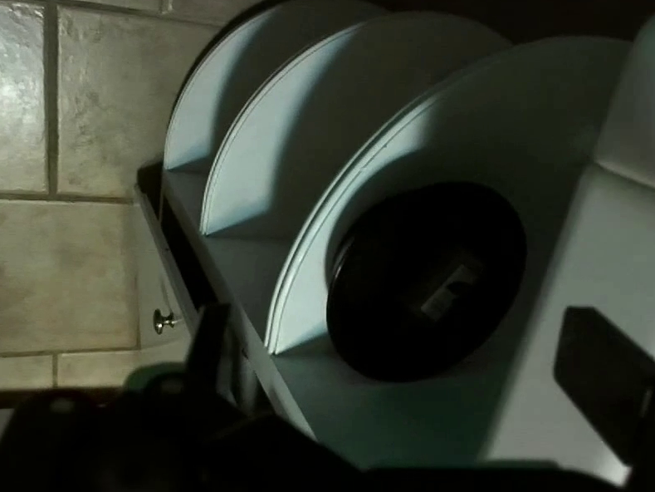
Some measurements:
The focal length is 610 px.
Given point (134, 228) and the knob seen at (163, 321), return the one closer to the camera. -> the knob seen at (163, 321)
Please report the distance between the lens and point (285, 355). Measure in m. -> 0.533 metres
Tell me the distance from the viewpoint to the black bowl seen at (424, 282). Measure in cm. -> 51.9 centimetres
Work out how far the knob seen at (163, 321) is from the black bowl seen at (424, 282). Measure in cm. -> 31.8 centimetres
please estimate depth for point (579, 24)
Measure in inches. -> 49.5 inches
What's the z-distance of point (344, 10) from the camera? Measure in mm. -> 959 millimetres
